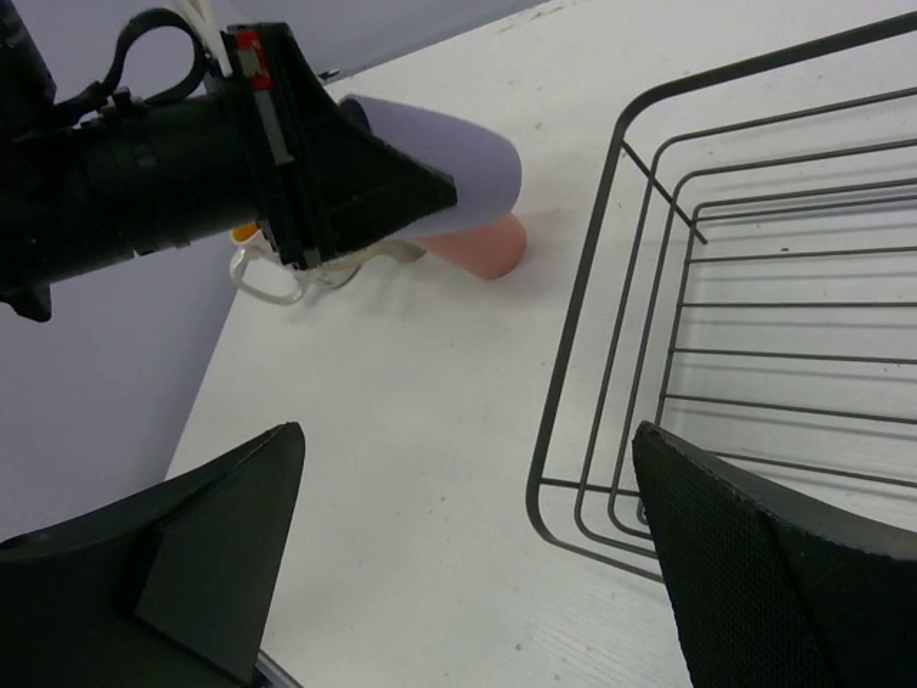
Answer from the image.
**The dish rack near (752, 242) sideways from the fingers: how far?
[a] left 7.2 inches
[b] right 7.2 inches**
b

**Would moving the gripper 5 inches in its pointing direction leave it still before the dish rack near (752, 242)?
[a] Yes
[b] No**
a

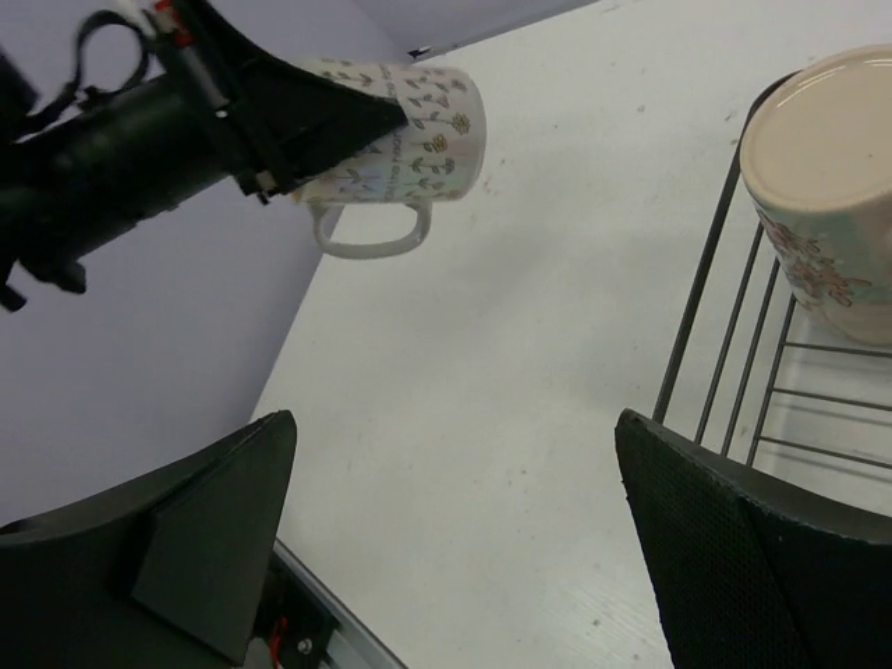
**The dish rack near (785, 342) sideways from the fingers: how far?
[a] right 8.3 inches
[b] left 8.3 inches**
a

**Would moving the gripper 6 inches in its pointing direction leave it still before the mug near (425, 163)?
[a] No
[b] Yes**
b

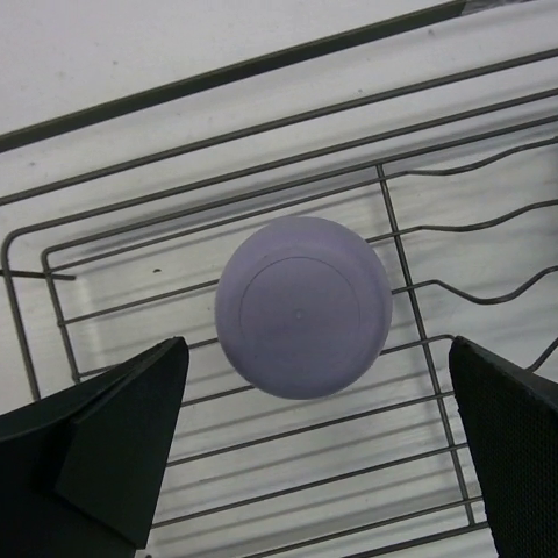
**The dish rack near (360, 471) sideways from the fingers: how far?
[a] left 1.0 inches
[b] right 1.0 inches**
b

